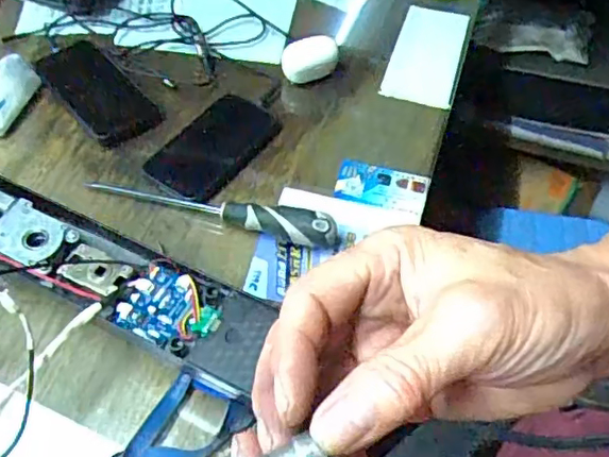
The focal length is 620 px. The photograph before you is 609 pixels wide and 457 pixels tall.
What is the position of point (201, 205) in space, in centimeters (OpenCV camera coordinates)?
(-10.1, -2.2, 60.5)

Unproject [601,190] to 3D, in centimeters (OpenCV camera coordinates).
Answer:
(53.4, -6.8, 115.0)

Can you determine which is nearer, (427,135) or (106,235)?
(106,235)

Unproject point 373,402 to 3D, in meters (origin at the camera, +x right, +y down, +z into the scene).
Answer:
(0.021, 0.054, 0.193)

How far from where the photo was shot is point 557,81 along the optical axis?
3.527ft

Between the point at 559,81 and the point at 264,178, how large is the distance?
26.38 inches

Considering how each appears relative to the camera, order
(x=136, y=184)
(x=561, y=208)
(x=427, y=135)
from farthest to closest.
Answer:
(x=561, y=208)
(x=427, y=135)
(x=136, y=184)

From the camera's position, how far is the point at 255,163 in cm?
65.6

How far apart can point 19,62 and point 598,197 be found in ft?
3.232

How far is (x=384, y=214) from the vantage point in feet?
2.038

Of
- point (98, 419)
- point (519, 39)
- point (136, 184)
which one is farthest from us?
point (519, 39)

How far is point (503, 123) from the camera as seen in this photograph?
3.594 ft

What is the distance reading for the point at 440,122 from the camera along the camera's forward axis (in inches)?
27.31

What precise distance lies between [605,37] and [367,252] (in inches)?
40.07

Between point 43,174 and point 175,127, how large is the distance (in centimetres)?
14.8

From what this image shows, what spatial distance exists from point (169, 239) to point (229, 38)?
305mm

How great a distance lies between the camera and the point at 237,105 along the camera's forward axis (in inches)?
27.03

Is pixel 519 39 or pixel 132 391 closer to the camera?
pixel 132 391

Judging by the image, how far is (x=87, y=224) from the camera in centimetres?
53.6

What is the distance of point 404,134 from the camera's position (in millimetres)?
694

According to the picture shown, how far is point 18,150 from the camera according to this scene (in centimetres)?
66.0

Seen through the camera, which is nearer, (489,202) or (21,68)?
(21,68)
